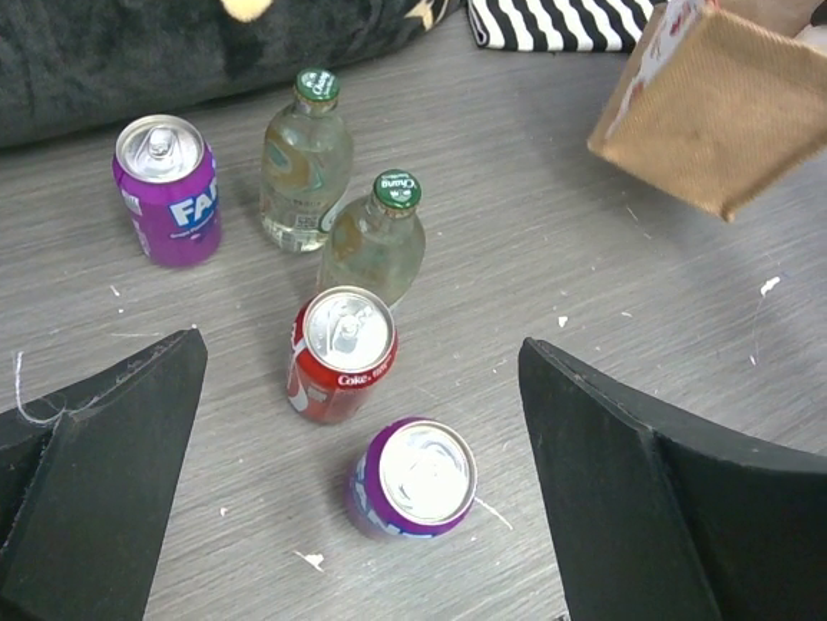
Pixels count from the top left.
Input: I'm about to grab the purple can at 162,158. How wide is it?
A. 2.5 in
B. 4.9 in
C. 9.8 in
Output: A
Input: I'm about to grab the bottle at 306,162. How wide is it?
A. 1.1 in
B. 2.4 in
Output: B
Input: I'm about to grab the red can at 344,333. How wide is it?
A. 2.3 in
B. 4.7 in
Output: A
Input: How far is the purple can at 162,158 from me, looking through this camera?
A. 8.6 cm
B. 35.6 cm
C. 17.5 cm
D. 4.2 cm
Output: B
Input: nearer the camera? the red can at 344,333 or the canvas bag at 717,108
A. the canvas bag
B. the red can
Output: B
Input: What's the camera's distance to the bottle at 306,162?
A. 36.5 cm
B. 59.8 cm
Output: A
